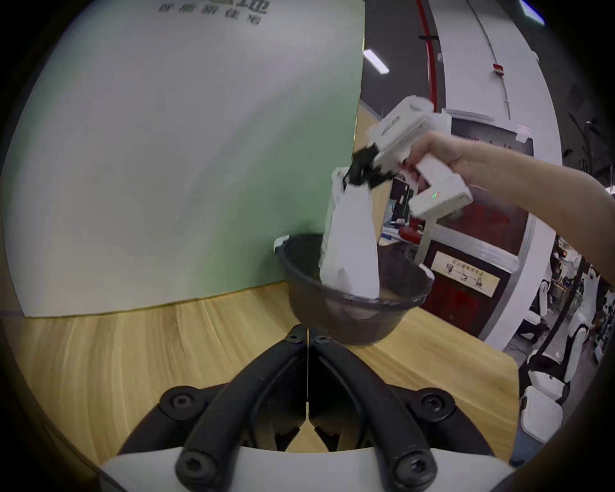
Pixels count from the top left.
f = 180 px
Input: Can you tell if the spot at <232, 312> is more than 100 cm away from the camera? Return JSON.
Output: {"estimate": false}
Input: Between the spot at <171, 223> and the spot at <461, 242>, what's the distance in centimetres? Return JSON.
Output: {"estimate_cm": 126.6}
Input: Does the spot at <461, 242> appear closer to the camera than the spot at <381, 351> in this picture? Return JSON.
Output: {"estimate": false}
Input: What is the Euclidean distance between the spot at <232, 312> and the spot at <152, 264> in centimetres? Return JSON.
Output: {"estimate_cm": 21.5}
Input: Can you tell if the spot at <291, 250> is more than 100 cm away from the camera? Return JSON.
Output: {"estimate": false}
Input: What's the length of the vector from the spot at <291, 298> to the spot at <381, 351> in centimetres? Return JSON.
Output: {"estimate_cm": 24.1}
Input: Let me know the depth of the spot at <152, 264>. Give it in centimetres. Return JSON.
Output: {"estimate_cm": 30.4}
